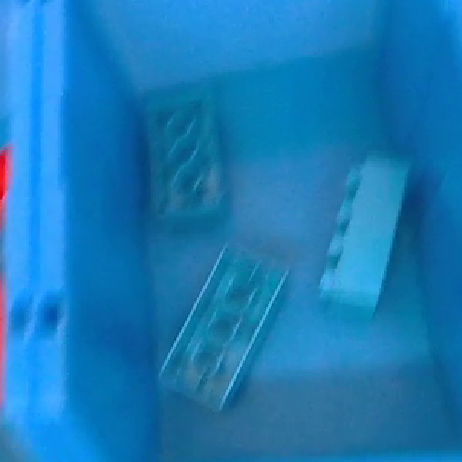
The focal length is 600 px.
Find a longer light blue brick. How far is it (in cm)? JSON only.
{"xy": [358, 260], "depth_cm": 25.0}
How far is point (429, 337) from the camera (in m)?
0.263
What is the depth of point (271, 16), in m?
0.290
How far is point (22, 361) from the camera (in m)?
0.190
